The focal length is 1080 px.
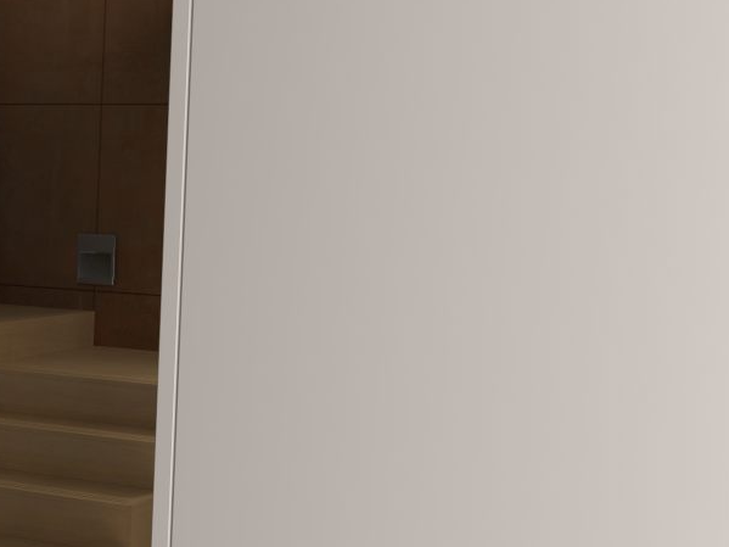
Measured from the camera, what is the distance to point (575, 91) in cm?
92

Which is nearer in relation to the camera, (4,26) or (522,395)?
(522,395)

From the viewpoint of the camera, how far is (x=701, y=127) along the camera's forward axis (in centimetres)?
89

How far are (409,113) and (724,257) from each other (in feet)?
0.94

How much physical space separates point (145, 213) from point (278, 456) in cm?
459

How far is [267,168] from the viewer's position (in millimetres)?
996

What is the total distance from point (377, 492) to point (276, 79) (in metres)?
0.39

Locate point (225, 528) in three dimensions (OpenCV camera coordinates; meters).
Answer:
(-0.13, 0.24, 1.02)

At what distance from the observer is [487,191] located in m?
0.94

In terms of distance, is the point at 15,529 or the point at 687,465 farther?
the point at 15,529

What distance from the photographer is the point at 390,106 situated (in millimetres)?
962

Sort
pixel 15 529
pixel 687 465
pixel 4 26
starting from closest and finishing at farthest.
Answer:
pixel 687 465
pixel 15 529
pixel 4 26

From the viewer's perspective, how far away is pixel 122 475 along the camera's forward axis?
4.13m

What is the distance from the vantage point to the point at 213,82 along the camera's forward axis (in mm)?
1008

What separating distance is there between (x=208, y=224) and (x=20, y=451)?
11.6 feet

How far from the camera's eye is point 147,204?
17.8 feet

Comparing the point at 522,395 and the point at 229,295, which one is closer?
the point at 522,395

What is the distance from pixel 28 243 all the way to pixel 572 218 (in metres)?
5.11

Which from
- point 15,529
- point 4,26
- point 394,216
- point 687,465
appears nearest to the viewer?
point 687,465

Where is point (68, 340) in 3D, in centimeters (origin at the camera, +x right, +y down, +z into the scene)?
(-148, 34, 531)

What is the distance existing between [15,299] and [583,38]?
5195 mm

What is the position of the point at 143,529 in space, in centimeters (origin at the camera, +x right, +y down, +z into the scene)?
(-81, 94, 393)

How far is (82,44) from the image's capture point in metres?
5.52
